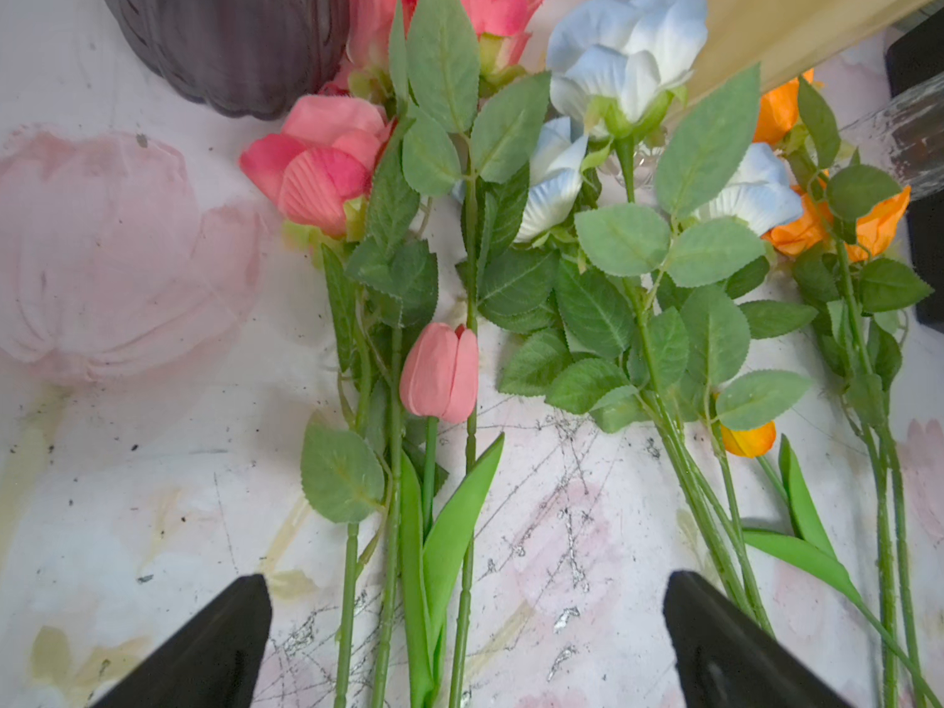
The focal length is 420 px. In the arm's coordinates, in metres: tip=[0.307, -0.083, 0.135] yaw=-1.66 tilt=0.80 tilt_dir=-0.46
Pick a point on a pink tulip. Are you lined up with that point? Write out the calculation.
Pink tulip: pixel (439, 382)
Spot straight below the gripper: (382, 536)
Offset right in the image ~ 0.017 m
Offset up in the image ~ 0.064 m
Image right, in the arm's axes = (cos(yaw), sin(yaw)) = (cos(-1.66), sin(-1.66)) = (-0.089, -0.996)
Image up, in the arm's axes = (-sin(yaw), cos(yaw)) = (0.996, -0.089)
Move = offset right * image right + offset up * image up = 0.017 * (-0.089, -0.996) + 0.064 * (0.996, -0.089) = (0.062, -0.023) m
Target = tip + move = (0.307, -0.083) + (0.062, -0.023) = (0.369, -0.106) m
Length of the move = sqrt(0.062**2 + (-0.023)**2) = 0.066 m
Lined up (within 0.02 m)? 0.066 >= 0.02, so no
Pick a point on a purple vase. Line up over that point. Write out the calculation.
Purple vase: pixel (246, 50)
Spot straight below the gripper: (382, 536)
Offset right in the image ~ -0.074 m
Offset up in the image ~ 0.187 m
Image right, in the arm's axes = (cos(yaw), sin(yaw)) = (cos(-1.66), sin(-1.66)) = (-0.089, -0.996)
Image up, in the arm's axes = (-sin(yaw), cos(yaw)) = (0.996, -0.089)
Move = offset right * image right + offset up * image up = -0.074 * (-0.089, -0.996) + 0.187 * (0.996, -0.089) = (0.193, 0.057) m
Target = tip + move = (0.307, -0.083) + (0.193, 0.057) = (0.500, -0.026) m
Length of the move = sqrt(0.193**2 + 0.057**2) = 0.201 m
Already lined up (within 0.02 m)? 0.201 >= 0.02, so no
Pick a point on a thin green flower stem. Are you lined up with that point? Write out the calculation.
Thin green flower stem: pixel (472, 197)
Spot straight below the gripper: (382, 536)
Offset right in the image ~ 0.033 m
Offset up in the image ~ 0.157 m
Image right, in the arm's axes = (cos(yaw), sin(yaw)) = (cos(-1.66), sin(-1.66)) = (-0.089, -0.996)
Image up, in the arm's axes = (-sin(yaw), cos(yaw)) = (0.996, -0.089)
Move = offset right * image right + offset up * image up = 0.033 * (-0.089, -0.996) + 0.157 * (0.996, -0.089) = (0.153, -0.047) m
Target = tip + move = (0.307, -0.083) + (0.153, -0.047) = (0.460, -0.130) m
Length of the move = sqrt(0.153**2 + (-0.047)**2) = 0.160 m
Lined up (within 0.02 m)? 0.160 >= 0.02, so no
